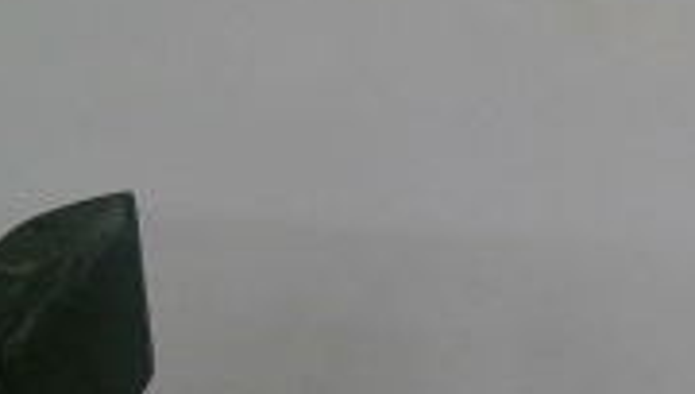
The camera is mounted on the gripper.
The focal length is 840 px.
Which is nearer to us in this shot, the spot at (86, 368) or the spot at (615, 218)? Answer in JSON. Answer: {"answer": "spot at (86, 368)"}
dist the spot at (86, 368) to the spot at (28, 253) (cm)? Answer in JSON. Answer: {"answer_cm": 1.2}
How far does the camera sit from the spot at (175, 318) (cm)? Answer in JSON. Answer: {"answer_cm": 17.4}
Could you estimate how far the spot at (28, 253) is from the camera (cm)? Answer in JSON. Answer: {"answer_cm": 7.9}
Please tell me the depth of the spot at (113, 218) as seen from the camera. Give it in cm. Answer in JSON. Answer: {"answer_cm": 8.6}
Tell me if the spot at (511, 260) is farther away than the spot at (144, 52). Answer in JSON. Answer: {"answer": false}
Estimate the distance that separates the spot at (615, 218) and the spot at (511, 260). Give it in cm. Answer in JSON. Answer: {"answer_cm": 3.4}
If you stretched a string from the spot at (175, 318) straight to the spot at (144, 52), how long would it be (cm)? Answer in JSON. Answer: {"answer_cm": 8.5}
